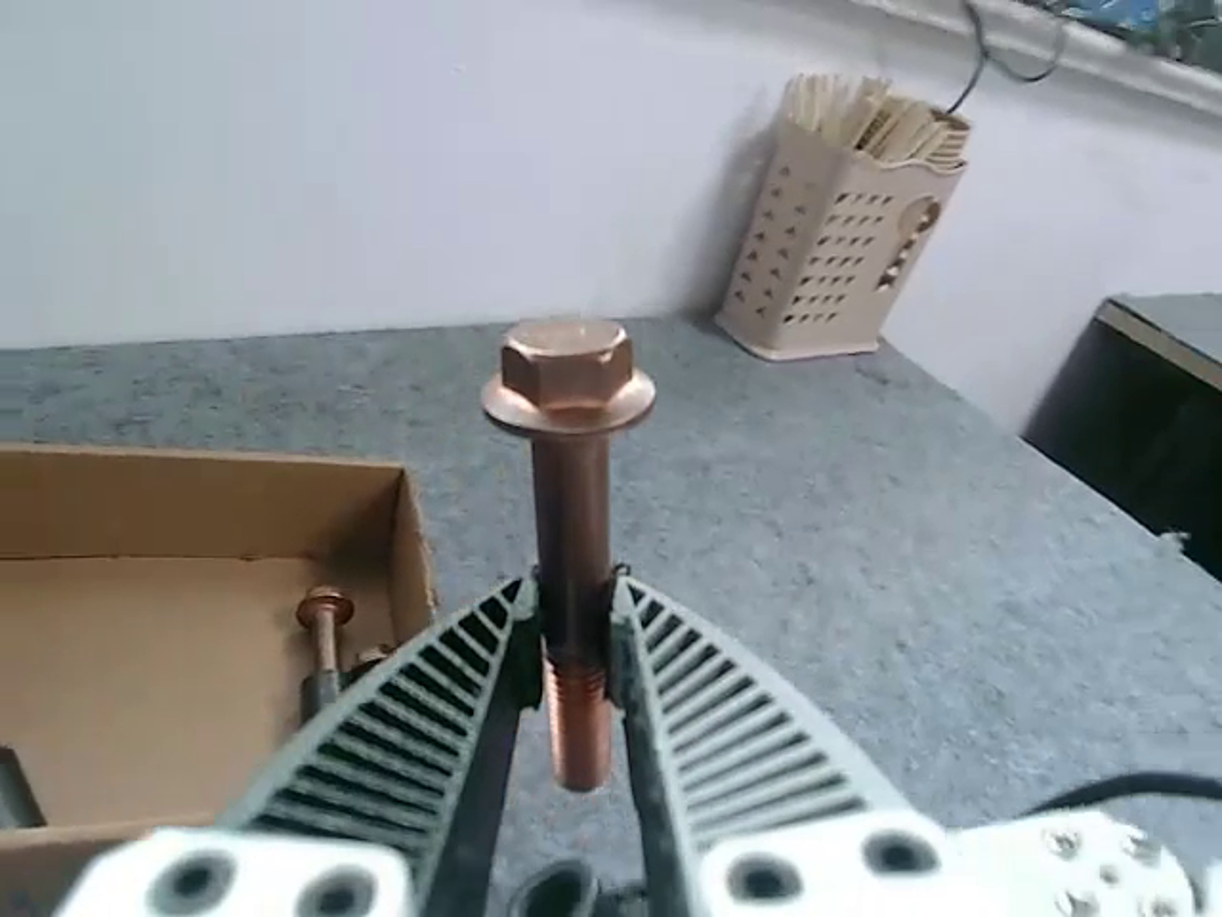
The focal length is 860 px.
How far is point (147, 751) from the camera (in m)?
0.275
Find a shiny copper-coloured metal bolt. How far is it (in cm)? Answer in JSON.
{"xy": [566, 390], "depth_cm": 10.0}
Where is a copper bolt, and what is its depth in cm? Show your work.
Pixel: (325, 610)
Endpoints: (313, 652), (332, 588)
Size in the image = √((332 - 313)² + (652 - 588)²) = 67 px
Actual size ≈ 2.4 cm
Depth = focal length · actual size / size in the image = 860 · 2.4 / 67 = 30.8 cm
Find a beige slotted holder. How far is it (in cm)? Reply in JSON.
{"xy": [842, 220], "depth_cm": 53.2}
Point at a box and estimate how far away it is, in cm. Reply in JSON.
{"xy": [159, 568], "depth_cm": 33.1}
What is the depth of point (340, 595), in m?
0.330
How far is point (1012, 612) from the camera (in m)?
0.467
